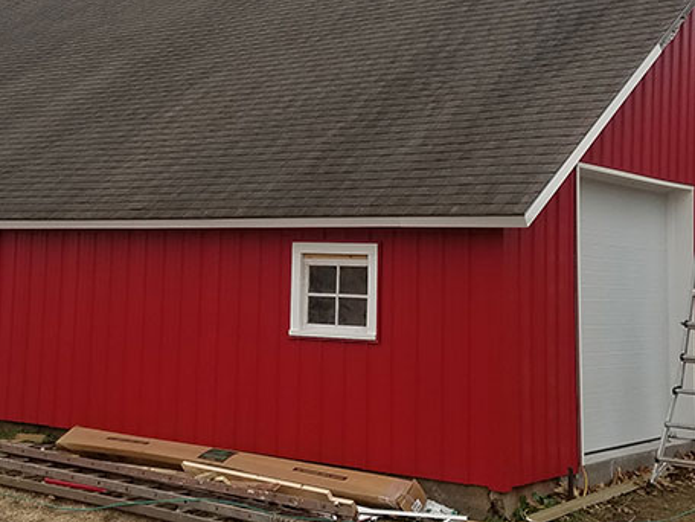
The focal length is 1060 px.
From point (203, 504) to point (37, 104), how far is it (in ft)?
22.8

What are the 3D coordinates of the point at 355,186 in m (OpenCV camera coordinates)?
(0.06, -0.55, 7.99)

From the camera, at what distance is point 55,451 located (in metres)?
8.51

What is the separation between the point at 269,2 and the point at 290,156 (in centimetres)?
507

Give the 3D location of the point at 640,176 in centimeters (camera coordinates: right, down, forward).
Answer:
(239, -69, 902)

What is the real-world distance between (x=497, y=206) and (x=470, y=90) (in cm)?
218

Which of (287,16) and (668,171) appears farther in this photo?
(287,16)

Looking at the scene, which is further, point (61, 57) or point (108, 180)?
point (61, 57)

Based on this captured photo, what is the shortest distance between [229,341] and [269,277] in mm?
657

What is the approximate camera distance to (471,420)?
7.49m

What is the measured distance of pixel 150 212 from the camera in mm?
8729

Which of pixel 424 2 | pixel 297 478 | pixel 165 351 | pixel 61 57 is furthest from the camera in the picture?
pixel 61 57

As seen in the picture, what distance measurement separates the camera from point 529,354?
299 inches

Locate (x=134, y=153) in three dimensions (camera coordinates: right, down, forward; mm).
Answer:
(-2041, -1032, 10047)

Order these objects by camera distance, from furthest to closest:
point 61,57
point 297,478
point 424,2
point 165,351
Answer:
1. point 61,57
2. point 424,2
3. point 165,351
4. point 297,478

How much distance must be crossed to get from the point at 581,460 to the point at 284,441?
227 cm

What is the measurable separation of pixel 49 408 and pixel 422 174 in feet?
13.8

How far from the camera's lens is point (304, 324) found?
27.0 feet

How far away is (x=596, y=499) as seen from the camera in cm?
788

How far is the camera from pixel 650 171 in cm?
915

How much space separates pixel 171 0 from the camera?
49.0 feet

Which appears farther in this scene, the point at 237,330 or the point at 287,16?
the point at 287,16

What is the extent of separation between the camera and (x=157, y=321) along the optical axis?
8996 mm
